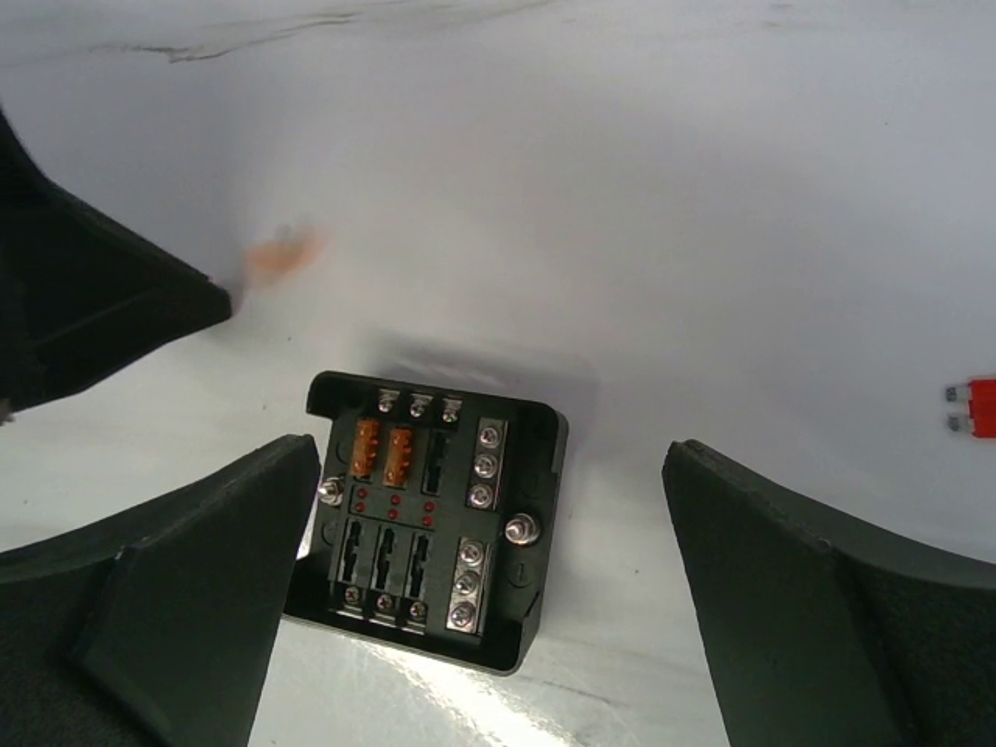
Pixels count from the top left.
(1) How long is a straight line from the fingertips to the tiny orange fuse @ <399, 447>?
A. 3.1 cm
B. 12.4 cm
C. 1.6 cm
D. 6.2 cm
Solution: D
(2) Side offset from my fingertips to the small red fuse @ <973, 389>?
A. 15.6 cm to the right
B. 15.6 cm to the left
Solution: A
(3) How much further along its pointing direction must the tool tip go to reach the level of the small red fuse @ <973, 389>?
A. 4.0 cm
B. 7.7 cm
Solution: A
